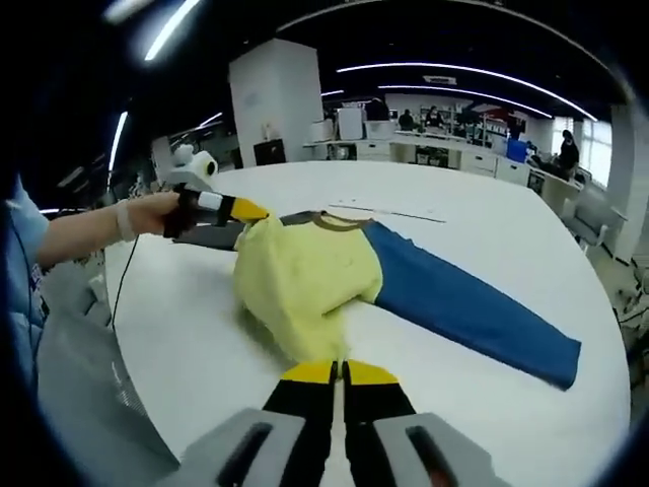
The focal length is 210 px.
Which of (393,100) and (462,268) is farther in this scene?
(393,100)

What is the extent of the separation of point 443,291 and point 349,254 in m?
0.159

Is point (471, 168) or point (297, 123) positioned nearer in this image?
point (471, 168)

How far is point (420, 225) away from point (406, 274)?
0.171 metres

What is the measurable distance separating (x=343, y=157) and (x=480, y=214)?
8.911 ft

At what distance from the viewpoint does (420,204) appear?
19.77 inches

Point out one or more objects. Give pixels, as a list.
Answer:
- garment [308,274]

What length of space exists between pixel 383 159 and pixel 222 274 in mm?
2158

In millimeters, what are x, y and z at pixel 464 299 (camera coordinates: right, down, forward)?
(168, 52, 238)

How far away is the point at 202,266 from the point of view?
1.221ft

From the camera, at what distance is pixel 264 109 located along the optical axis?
2189mm

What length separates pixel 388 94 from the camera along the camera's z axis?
439.8 centimetres

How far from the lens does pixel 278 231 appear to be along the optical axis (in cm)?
23.9

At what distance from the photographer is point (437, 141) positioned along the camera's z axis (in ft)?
7.022

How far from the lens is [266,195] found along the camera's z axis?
699mm

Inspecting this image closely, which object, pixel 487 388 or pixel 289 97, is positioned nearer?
pixel 487 388

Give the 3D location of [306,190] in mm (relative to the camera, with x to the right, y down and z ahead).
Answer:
(-93, -229, 674)

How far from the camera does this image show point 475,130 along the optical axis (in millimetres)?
3935
